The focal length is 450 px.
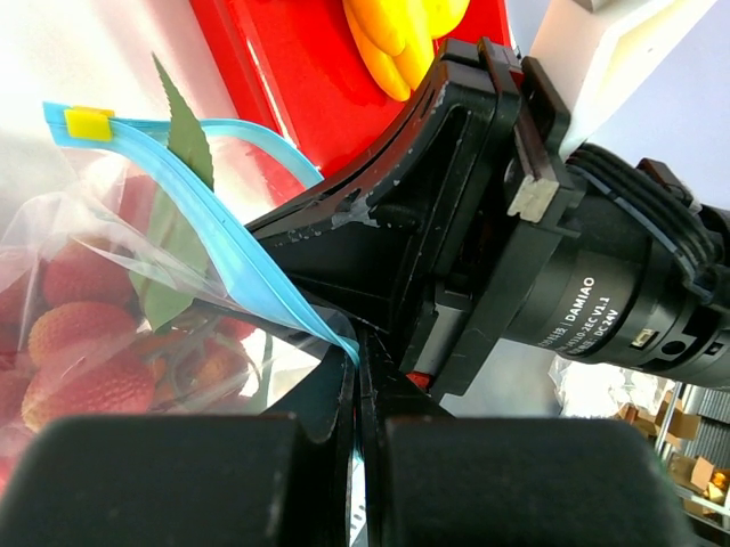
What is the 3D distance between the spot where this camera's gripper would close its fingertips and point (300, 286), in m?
0.03

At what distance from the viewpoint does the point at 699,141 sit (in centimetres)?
60.7

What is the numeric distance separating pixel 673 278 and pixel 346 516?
0.389 feet

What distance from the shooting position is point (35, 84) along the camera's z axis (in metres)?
0.26

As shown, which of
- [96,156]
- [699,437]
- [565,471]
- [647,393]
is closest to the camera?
[565,471]

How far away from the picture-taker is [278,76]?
35.8cm

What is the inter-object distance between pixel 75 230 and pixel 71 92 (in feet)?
0.28

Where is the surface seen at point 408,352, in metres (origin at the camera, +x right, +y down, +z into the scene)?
(0.013, 0.022, 0.133)

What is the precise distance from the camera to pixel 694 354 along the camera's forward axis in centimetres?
13.3

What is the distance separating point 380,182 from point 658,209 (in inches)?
3.15

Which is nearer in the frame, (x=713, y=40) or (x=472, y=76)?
(x=472, y=76)

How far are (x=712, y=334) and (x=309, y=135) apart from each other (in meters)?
0.33

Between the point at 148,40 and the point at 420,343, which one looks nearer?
the point at 420,343

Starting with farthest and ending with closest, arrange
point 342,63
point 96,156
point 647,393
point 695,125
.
point 647,393, point 695,125, point 342,63, point 96,156

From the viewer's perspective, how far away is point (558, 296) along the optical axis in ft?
0.43

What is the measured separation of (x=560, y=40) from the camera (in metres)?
0.11

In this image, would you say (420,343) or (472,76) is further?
(420,343)

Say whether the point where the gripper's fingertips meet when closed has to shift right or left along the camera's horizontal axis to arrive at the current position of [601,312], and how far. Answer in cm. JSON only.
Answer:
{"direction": "right", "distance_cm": 7.2}

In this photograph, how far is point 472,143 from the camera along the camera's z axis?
10.8cm

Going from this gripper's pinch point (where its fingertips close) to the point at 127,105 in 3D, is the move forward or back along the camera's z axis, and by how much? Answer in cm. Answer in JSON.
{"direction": "forward", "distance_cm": 14.2}

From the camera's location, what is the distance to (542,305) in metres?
0.13

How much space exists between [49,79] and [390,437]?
323mm

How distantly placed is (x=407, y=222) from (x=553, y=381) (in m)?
0.80

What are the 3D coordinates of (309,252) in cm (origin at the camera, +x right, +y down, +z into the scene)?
(-1.8, -0.8, 14.4)

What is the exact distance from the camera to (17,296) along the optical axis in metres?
0.26

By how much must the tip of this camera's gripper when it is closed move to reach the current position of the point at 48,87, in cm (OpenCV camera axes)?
(-18.8, -13.3, 11.3)

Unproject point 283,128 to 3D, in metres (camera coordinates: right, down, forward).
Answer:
(-0.054, -0.097, 0.286)
